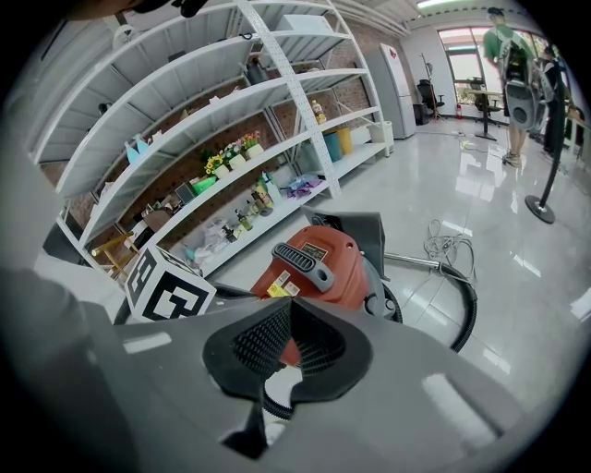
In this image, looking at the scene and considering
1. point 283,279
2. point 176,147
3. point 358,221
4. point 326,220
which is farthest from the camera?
point 176,147

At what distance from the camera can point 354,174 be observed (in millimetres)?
1365

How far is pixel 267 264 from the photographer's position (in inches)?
36.52

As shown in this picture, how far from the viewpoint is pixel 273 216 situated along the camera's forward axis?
1.021 meters

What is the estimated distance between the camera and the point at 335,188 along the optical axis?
3.735 ft

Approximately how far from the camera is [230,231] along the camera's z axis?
3.134ft

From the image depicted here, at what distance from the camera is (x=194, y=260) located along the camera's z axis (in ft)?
3.094

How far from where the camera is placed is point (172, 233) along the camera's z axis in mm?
1188

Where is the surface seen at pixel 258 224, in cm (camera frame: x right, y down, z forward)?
(-28.0, -7.5, 102.6)

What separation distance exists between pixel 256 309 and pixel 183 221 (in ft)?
5.266

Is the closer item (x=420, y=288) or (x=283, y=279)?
(x=283, y=279)

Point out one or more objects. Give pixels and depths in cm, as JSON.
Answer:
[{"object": "vacuum", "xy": [314, 262], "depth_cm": 20.6}]

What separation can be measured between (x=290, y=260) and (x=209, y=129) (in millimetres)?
1309

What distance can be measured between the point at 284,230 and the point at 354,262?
928 millimetres

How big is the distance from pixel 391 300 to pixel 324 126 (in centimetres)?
115.5

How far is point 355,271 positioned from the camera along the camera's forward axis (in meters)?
0.216

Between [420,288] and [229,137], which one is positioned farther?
[229,137]

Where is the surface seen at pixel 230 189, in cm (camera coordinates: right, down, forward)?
(-66.2, -46.0, 131.3)
